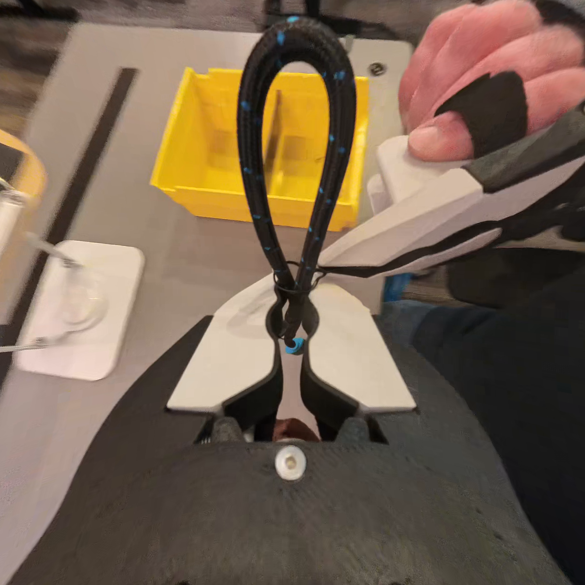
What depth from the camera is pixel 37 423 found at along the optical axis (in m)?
0.382

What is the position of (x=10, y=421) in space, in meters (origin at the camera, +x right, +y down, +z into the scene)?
(-0.442, 0.202, 0.385)

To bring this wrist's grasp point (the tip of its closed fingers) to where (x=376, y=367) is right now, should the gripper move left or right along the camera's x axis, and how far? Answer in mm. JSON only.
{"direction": "right", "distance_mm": 25}

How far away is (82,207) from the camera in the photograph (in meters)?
0.464

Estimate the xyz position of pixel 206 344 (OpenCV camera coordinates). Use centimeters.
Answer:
(-2.8, 1.7, 8.1)

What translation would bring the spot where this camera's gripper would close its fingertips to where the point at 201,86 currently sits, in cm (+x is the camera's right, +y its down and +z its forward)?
(-15.0, -32.8, 26.2)

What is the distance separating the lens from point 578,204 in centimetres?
12.0

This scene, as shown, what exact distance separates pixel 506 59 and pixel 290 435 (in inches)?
11.42

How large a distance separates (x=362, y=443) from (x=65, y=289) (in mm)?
548

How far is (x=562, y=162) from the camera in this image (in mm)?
83

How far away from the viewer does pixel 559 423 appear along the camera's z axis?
0.209 metres

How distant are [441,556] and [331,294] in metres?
0.079

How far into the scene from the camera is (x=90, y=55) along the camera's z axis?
0.549m

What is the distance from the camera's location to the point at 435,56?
0.406ft

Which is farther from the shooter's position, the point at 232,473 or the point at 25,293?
the point at 25,293

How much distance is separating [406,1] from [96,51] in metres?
1.867

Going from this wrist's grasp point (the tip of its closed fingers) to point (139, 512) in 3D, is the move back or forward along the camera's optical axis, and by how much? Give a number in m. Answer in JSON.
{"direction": "back", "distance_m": 0.100}

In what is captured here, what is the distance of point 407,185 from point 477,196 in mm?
28

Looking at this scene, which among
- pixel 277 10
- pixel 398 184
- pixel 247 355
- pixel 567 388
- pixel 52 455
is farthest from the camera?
pixel 277 10

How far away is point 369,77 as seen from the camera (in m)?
0.487

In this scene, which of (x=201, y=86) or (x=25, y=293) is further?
(x=25, y=293)

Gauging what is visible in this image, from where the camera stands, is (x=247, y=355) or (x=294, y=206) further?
(x=294, y=206)

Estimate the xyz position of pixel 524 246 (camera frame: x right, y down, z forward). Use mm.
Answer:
(1036, -206, 1095)

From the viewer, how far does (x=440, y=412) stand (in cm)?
6.1

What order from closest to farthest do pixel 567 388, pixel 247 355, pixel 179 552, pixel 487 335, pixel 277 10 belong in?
pixel 179 552 < pixel 247 355 < pixel 567 388 < pixel 487 335 < pixel 277 10

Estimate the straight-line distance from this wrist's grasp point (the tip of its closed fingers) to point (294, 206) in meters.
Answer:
0.231

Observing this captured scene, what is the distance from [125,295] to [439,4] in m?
2.285
